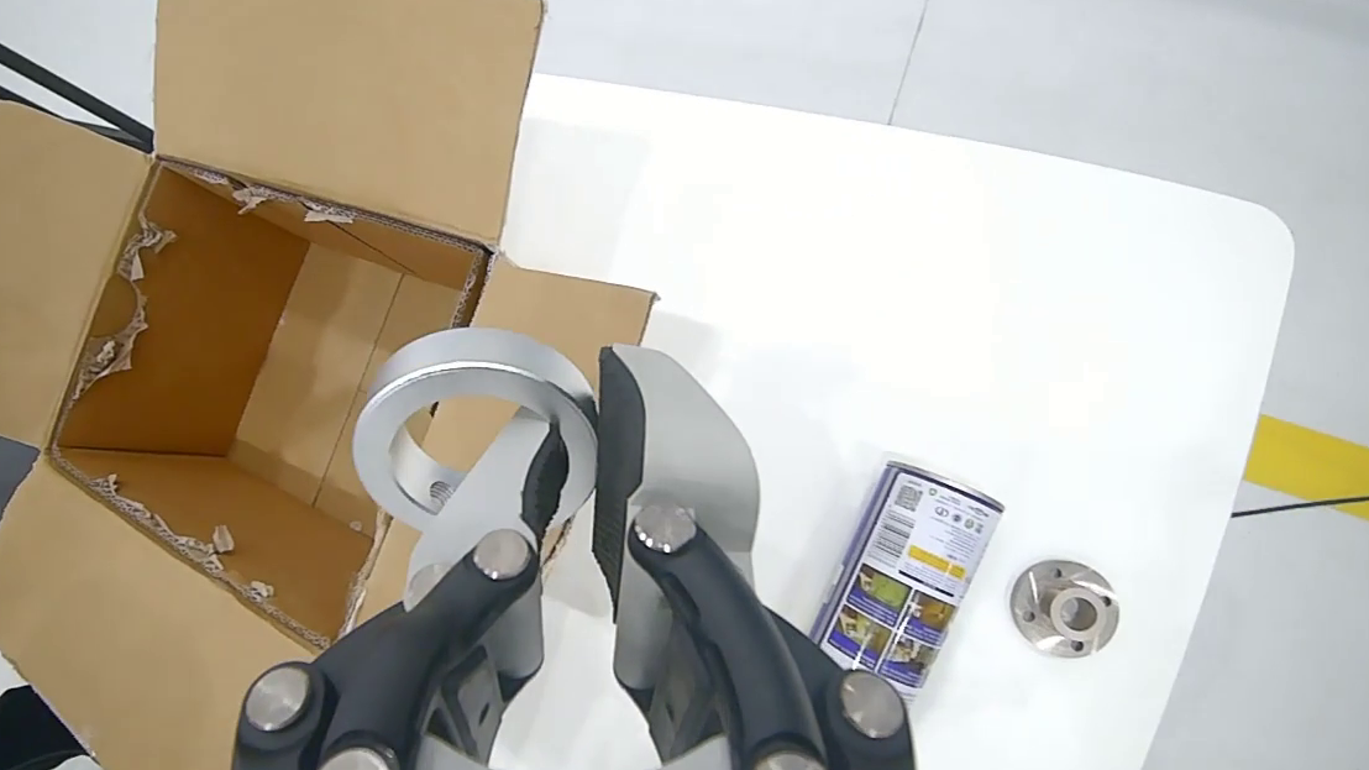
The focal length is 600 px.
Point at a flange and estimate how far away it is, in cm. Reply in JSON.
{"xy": [1063, 609], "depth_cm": 33.9}
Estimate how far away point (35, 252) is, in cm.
39.5
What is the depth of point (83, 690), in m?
0.335
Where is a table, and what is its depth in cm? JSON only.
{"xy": [1058, 328], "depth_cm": 37.1}
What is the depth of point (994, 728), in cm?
34.8
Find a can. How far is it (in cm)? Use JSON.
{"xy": [909, 577], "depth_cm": 32.1}
